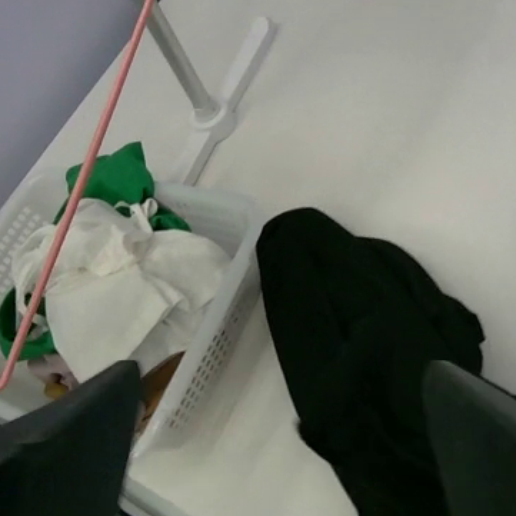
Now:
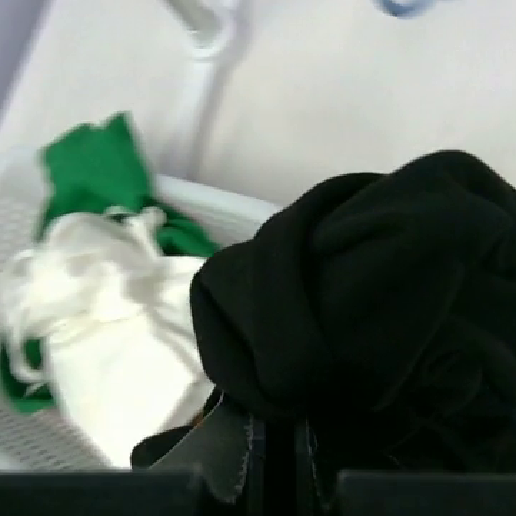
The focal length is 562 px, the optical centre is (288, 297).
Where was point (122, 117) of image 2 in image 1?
[138, 144]
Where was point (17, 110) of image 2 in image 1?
[42, 167]
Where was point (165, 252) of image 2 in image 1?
[154, 228]
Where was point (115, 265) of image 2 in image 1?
[117, 229]
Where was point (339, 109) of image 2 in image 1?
[300, 165]
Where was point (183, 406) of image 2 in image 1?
[154, 336]
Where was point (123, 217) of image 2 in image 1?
[125, 208]
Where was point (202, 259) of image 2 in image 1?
[185, 232]
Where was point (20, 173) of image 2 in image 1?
[44, 190]
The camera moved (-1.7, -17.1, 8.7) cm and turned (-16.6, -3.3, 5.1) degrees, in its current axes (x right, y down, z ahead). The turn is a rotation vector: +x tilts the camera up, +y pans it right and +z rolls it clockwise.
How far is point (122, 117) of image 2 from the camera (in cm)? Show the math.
Match in image 1: (138, 144)
Lens distortion: small
Corrected for the turn = (138, 144) rotated by (16.6, 3.3, -5.1) degrees = (133, -32)
Shift in y = -32 - 117 = -149 px
Pixels from centre = -32 - 297 = -329 px
Depth = (focal length × move down - pixels from centre × move ahead) / shift = (562 × (-17.1) - (-329) × 8.7) / (-149) = (-9610.2 - (-2862.3)) / (-149) = -6747.9 / (-149) = 45.3 cm
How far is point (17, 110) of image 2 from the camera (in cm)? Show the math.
Match in image 1: (42, 167)
Lens distortion: small
Corrected for the turn = (42, 167) rotated by (16.6, 3.3, -5.1) degrees = (36, 8)
Shift in y = 8 - 110 = -102 px
Pixels from centre = 8 - 297 = -289 px
Depth = (focal length × move down - pixels from centre × move ahead) / shift = (562 × (-17.1) - (-289) × 8.7) / (-102) = (-9610.2 - (-2514.3)) / (-102) = -7095.9 / (-102) = 69.6 cm
